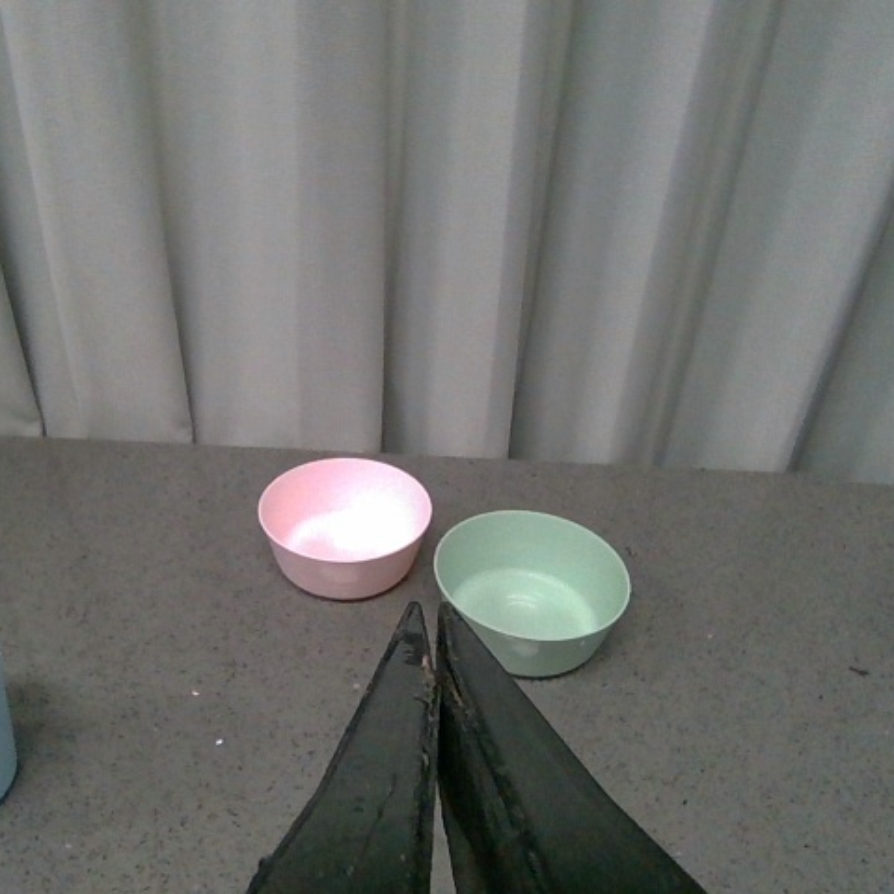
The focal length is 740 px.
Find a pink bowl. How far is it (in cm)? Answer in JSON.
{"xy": [345, 520], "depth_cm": 56.6}
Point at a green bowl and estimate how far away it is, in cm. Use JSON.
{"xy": [541, 587], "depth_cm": 50.1}
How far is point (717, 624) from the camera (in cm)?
47.7
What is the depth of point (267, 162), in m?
0.532
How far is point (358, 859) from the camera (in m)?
0.060
